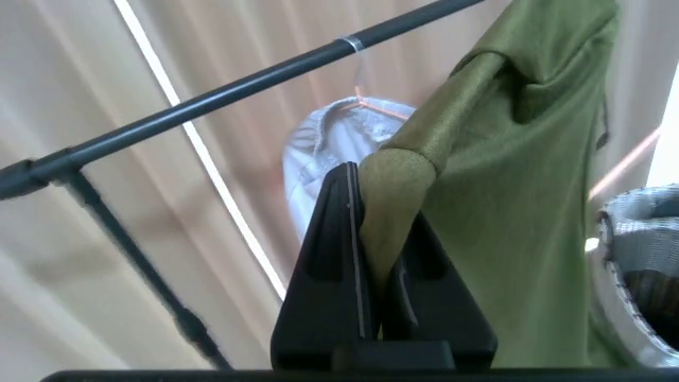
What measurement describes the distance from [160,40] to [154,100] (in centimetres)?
9.0

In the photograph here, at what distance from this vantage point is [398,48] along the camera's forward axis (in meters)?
0.656

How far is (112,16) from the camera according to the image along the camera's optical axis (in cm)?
47.8

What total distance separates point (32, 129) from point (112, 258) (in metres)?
0.259

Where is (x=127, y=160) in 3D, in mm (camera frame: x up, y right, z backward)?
(50, -346, -567)

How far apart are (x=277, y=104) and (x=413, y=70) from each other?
28.2 cm

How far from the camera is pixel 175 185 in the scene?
0.615m

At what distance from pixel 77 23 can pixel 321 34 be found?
1.165 ft

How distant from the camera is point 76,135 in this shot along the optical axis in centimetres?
52.6

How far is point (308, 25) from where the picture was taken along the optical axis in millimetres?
581

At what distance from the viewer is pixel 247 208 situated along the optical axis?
0.710 meters

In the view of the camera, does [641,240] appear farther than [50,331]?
Yes

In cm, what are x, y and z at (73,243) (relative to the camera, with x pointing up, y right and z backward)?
(-9.2, -45.6, -59.0)

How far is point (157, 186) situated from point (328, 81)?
358 millimetres

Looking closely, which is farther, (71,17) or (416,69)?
(416,69)

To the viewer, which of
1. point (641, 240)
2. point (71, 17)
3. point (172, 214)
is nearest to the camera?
point (71, 17)

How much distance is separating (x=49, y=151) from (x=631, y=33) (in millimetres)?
1257

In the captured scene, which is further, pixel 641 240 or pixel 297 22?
pixel 641 240

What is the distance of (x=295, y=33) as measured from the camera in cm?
58.0

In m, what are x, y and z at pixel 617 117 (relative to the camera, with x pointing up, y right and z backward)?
(0.210, 0.805, -0.968)

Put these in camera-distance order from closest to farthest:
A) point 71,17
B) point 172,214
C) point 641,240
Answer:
point 71,17 → point 172,214 → point 641,240

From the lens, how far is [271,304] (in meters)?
0.844

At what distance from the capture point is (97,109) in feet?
1.697
